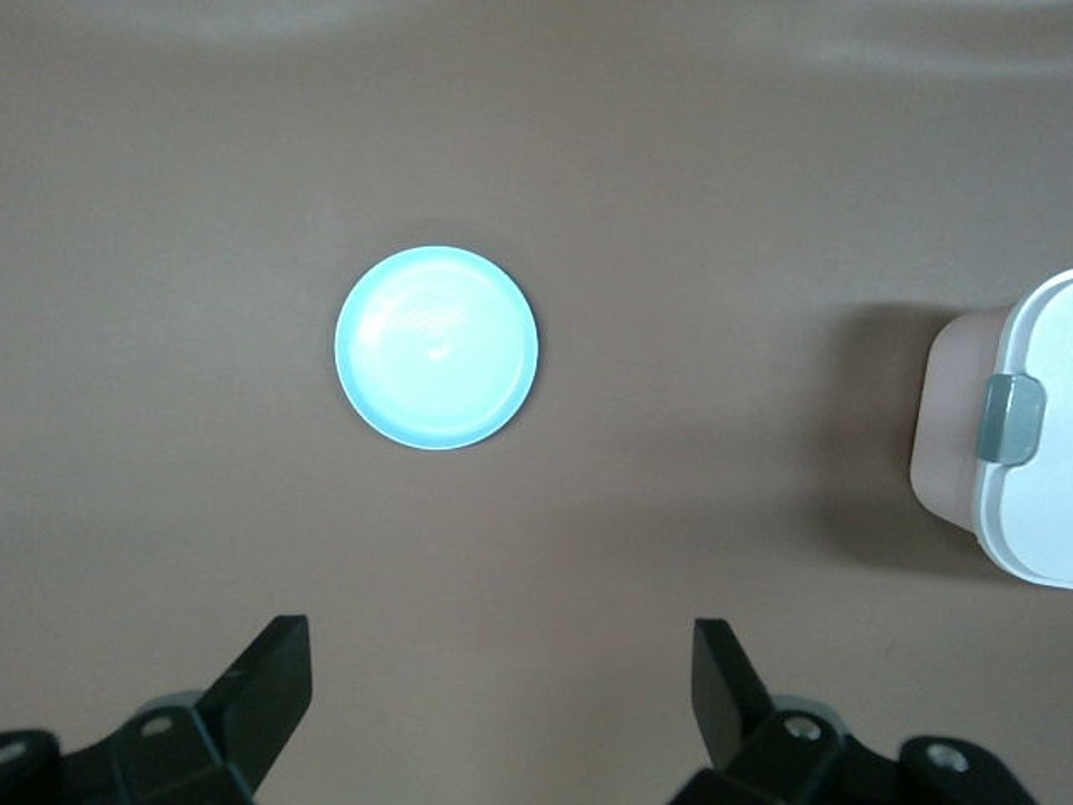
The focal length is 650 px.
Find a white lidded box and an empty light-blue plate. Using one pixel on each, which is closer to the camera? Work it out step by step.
White lidded box: at (1023, 455), depth: about 46.6 cm
Empty light-blue plate: at (438, 347), depth: about 60.4 cm
Comparison: 46.6 < 60.4
Answer: white lidded box
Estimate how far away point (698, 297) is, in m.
0.611
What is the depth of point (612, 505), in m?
0.625
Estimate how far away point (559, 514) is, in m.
0.625
